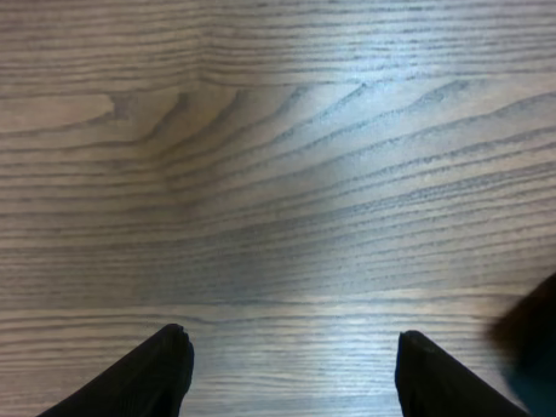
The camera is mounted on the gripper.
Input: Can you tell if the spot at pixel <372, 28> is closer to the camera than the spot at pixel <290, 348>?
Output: yes
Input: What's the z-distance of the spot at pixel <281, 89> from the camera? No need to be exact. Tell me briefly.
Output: 205 millimeters, roughly.
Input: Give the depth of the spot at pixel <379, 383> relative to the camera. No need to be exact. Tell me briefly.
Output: Estimated at 249 millimeters.
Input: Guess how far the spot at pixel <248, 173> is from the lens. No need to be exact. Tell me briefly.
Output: The spot at pixel <248, 173> sits about 217 millimeters away.
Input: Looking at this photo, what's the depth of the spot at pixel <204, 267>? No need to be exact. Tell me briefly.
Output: It's 232 millimeters away.
